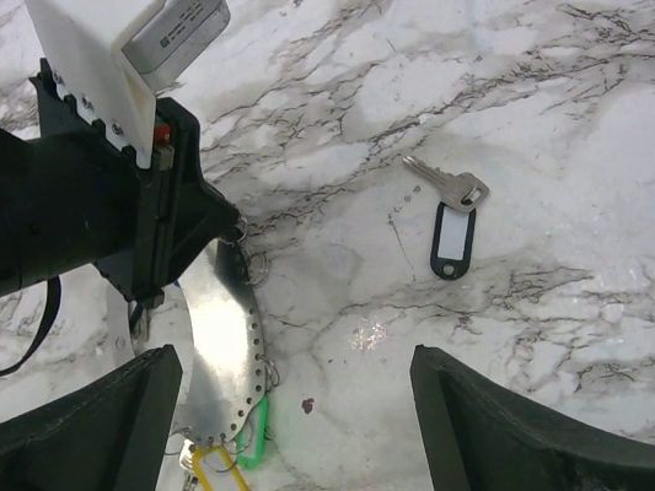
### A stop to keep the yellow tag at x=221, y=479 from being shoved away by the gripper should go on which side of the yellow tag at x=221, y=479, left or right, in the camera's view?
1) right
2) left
2)

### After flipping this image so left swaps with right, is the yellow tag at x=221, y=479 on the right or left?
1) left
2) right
2)

